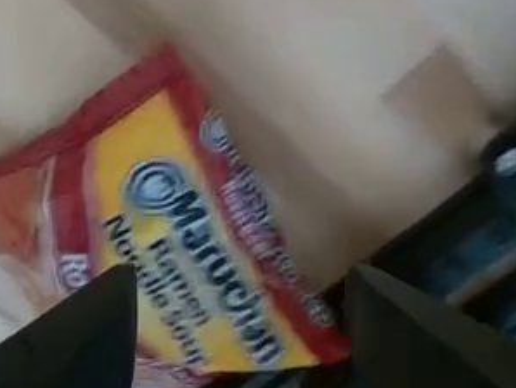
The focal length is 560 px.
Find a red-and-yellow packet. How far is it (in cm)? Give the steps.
Location: (129, 189)
Endpoints: (62, 124), (202, 381)
Size in pixels = √((202 − 62)² + (381 − 124)²) = 293 px
Real size ≈ 10.5 cm
Distance = focal length × real size ÷ size in pixels = 560 × 10.5 ÷ 293 = 20.1 cm
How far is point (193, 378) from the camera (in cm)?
20.5
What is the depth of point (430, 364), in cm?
7.6
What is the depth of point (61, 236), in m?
0.192
